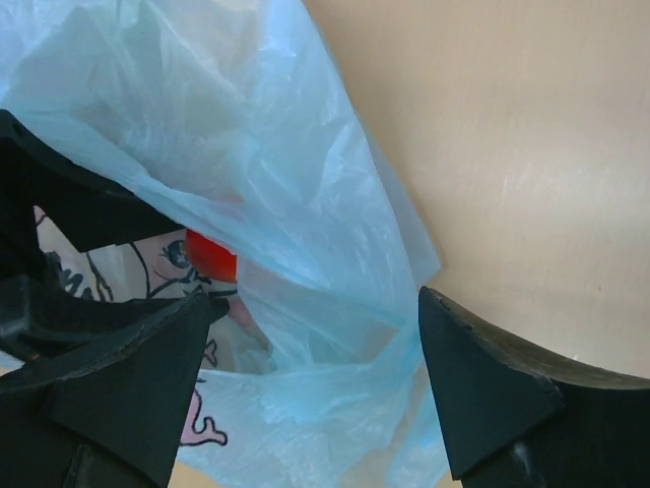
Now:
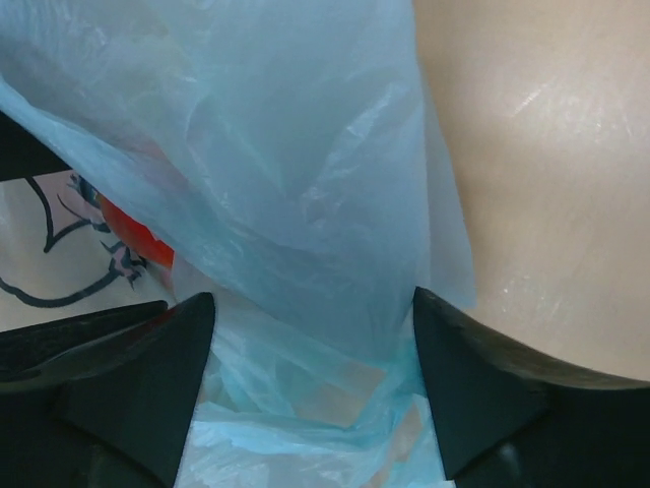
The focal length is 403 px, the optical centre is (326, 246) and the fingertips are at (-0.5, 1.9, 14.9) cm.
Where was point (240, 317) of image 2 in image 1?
[280, 299]
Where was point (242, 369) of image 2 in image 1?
[284, 345]
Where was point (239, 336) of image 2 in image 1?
[279, 315]
